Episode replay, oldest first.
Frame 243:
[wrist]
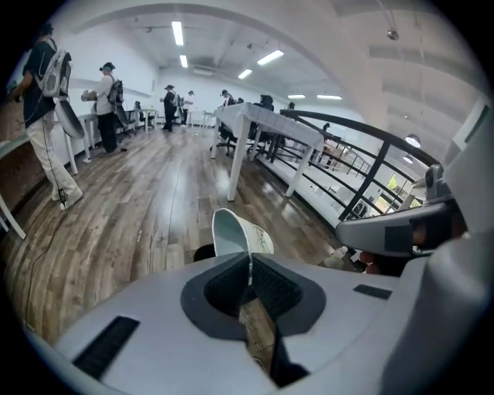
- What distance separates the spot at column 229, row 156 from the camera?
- About 2.03 metres.
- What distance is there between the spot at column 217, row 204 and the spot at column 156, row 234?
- About 0.50 metres.
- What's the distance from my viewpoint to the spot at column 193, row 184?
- About 1.09 metres.
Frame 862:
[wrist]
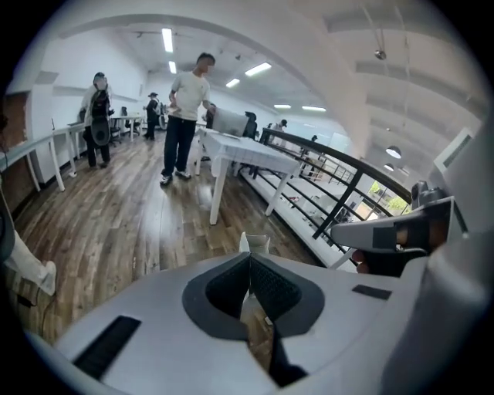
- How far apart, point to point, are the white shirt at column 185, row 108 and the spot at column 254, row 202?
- About 1.54 metres.
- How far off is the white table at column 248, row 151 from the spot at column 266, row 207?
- About 1.00 metres.
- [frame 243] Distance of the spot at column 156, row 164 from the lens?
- About 1.24 metres.
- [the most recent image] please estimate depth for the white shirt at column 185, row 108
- About 1.14 metres.
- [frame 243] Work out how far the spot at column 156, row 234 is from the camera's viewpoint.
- About 0.58 metres.
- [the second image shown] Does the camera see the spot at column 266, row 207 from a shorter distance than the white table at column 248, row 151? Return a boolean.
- False
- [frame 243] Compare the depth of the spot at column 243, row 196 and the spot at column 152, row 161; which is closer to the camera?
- The spot at column 243, row 196.
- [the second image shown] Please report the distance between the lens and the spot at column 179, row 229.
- About 0.91 metres.
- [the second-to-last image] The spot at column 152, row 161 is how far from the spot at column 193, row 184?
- About 0.88 metres.
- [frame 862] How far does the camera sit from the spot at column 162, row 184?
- About 1.33 metres.
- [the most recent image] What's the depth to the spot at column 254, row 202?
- About 1.63 metres.
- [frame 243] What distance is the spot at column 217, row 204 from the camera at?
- About 0.95 metres.
